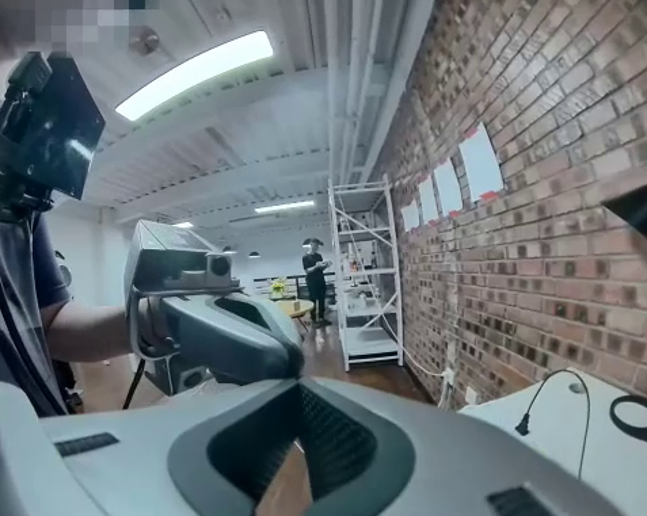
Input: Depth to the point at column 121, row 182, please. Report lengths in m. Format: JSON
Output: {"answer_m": 2.51}
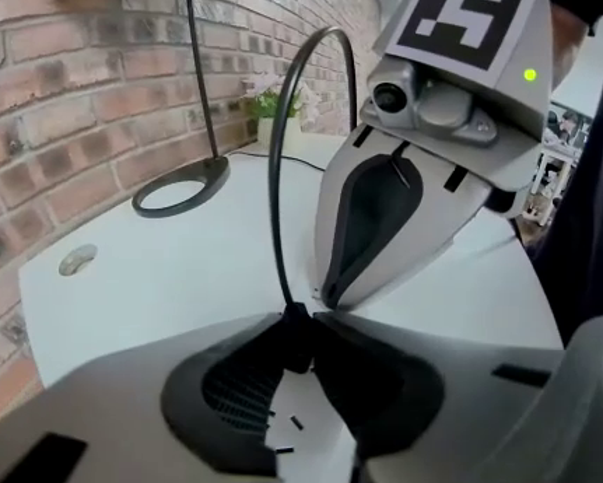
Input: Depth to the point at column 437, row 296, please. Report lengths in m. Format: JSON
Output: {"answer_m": 0.17}
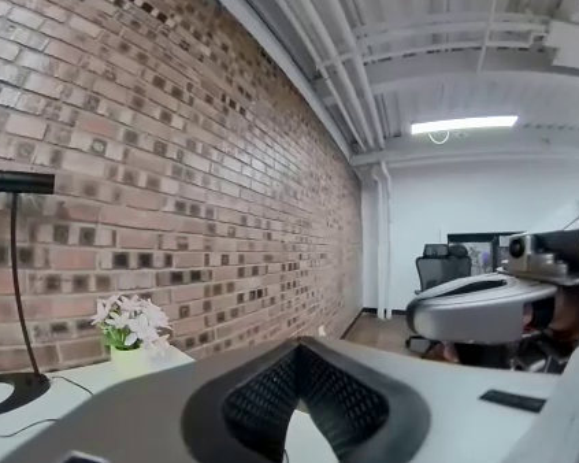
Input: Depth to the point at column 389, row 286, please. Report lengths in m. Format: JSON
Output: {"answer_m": 2.86}
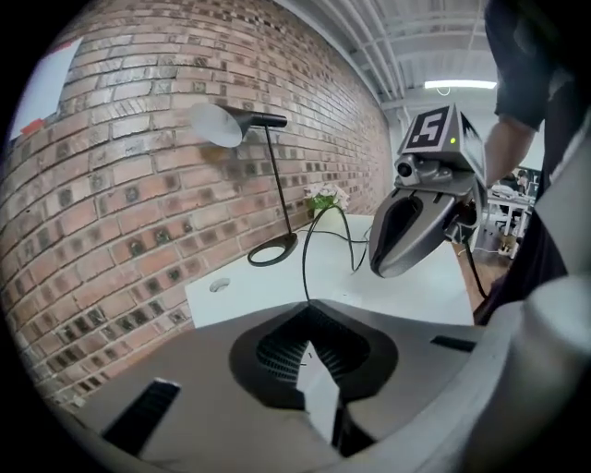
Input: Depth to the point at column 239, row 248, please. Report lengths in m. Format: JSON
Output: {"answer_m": 0.45}
